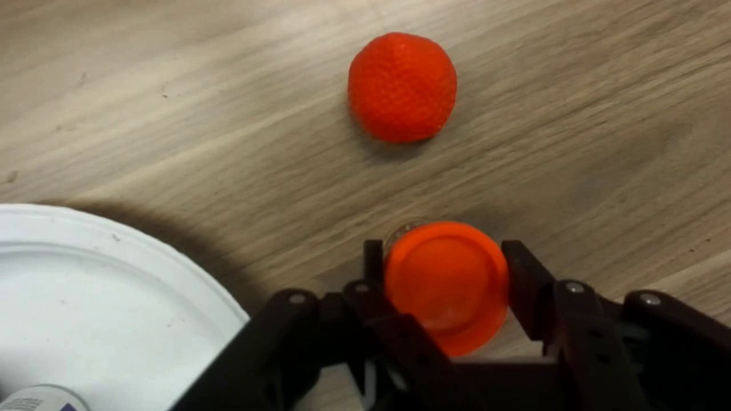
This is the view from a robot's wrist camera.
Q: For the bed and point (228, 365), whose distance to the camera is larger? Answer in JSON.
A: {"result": null}
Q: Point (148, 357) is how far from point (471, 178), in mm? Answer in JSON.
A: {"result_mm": 183}
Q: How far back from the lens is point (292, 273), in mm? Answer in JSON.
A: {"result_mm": 208}
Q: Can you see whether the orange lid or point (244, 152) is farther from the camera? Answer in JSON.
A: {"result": "point (244, 152)"}
